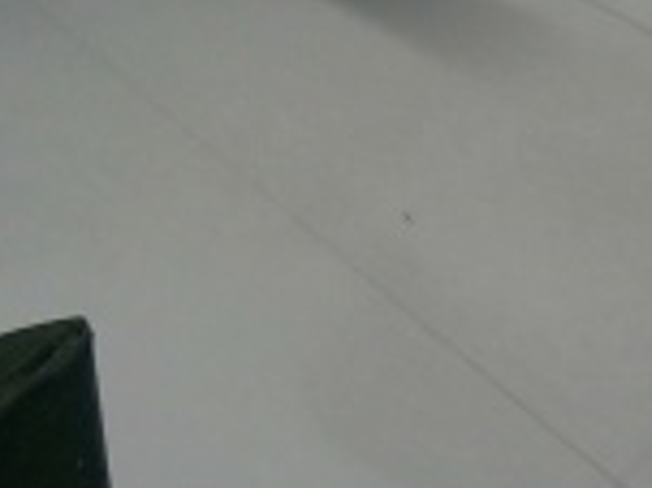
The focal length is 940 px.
Operator: Range to the surface at (468, 58)?
Robot: Close to 236 millimetres.
Operator: Let me know the depth of the surface at (503, 200).
Robot: The camera is 210 millimetres from the surface at (503, 200).
Operator: Pick the farther one: the surface at (144, 166) or the surface at (226, 369).
Robot: I think the surface at (144, 166).
Operator: How far does the camera sit from the surface at (408, 313)?
Robot: Depth: 202 millimetres.
Operator: How far is the surface at (351, 304) from me, looking through this camera?
Robot: The camera is 207 millimetres from the surface at (351, 304).
